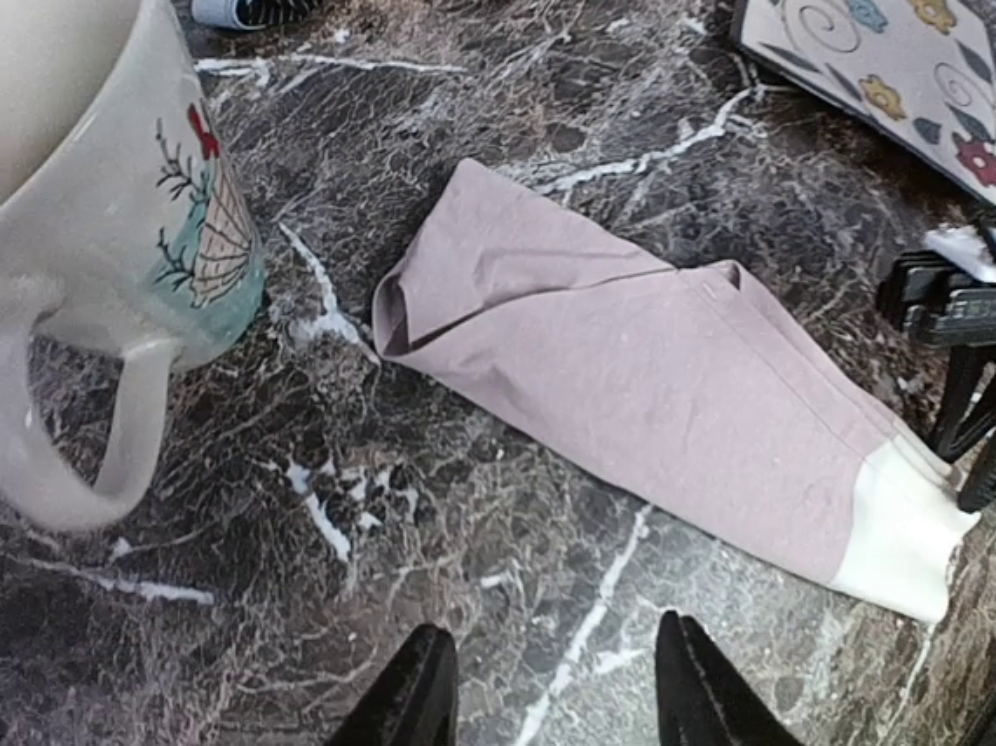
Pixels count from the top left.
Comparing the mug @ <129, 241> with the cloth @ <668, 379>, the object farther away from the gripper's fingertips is the cloth.
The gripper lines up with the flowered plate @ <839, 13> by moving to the right.
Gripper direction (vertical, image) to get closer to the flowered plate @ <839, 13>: up.
